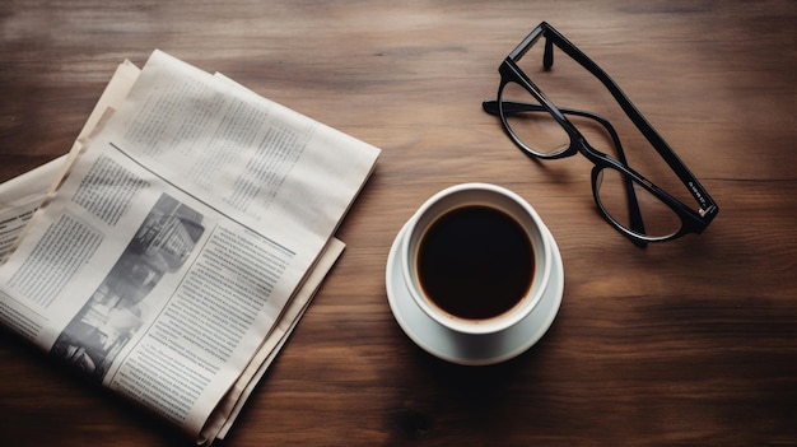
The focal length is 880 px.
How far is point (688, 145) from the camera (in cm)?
50.6
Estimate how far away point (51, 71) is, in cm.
53.3
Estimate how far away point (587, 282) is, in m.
0.493
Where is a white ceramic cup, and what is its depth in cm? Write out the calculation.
Pixel: (472, 200)
Edge pixels: (432, 196), (527, 315)
Apparent size = sqrt((527 - 432)^2 + (315 - 196)^2) = 152 px
Actual size: about 7.9 cm
Distance from the camera = focal length * actual size / apparent size = 880 * 7.9 / 152 = 45.7 cm
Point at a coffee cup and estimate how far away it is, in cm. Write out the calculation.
Pixel: (476, 259)
Edge pixels: (423, 204), (528, 313)
Apparent size = sqrt((528 - 423)^2 + (313 - 204)^2) = 151 px
Actual size: about 8.1 cm
Distance from the camera = focal length * actual size / apparent size = 880 * 8.1 / 151 = 47.2 cm
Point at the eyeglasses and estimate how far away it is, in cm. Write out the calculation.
Pixel: (607, 170)
Edge pixels: (506, 60), (702, 231)
Apparent size = sqrt((702 - 506)^2 + (231 - 60)^2) = 260 px
Actual size: about 14.8 cm
Distance from the camera = focal length * actual size / apparent size = 880 * 14.8 / 260 = 50.1 cm
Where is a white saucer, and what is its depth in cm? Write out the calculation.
Pixel: (465, 341)
Edge pixels: (394, 316), (551, 322)
Apparent size = sqrt((551 - 394)^2 + (322 - 316)^2) = 157 px
Actual size: about 8.5 cm
Distance from the camera = focal length * actual size / apparent size = 880 * 8.5 / 157 = 47.6 cm
